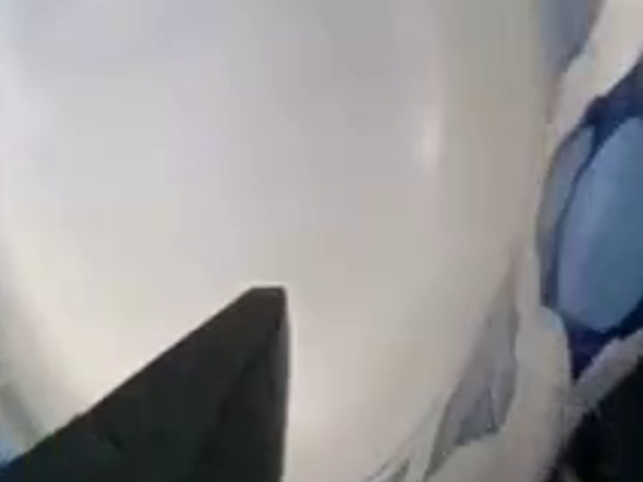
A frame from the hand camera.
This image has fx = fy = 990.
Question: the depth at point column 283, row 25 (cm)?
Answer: approx. 15.3 cm

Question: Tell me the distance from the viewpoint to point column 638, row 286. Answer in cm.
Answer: approx. 8.1 cm

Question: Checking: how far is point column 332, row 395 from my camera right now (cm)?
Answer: approx. 14.8 cm

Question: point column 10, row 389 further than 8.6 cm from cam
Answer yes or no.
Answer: yes

